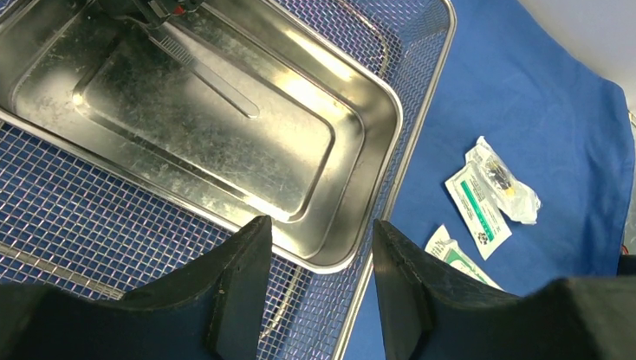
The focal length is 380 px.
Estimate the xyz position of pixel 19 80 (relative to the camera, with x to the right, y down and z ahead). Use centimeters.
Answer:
(-17.5, -5.8, 22.1)

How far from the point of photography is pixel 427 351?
0.068 meters

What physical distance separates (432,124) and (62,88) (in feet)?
1.028

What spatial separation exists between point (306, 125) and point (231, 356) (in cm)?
23.6

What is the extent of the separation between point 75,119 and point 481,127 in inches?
14.99

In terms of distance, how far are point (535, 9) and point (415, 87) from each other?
0.336 m

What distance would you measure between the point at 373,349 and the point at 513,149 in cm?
28.5

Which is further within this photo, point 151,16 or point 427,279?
point 151,16

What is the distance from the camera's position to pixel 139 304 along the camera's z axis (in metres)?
0.064

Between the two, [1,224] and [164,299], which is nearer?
[164,299]

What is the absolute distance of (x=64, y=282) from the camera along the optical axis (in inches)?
8.64

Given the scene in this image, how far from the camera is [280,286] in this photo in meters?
0.277

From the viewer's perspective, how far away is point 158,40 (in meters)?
0.266

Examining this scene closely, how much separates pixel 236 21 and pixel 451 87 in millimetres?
239

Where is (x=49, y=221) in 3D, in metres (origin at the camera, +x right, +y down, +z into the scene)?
(-0.157, 0.025, 0.221)

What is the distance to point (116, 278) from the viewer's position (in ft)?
0.760

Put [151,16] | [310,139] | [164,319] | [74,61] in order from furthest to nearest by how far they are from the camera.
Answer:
[310,139] > [74,61] > [151,16] > [164,319]

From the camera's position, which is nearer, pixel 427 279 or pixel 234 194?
pixel 427 279

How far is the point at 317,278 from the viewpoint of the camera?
0.279m

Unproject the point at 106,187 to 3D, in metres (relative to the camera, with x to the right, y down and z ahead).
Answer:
(-0.134, 0.005, 0.239)

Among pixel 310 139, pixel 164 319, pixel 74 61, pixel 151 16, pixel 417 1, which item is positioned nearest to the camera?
pixel 164 319

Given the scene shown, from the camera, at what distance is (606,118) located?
520 mm

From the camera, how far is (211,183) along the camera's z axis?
0.265 m
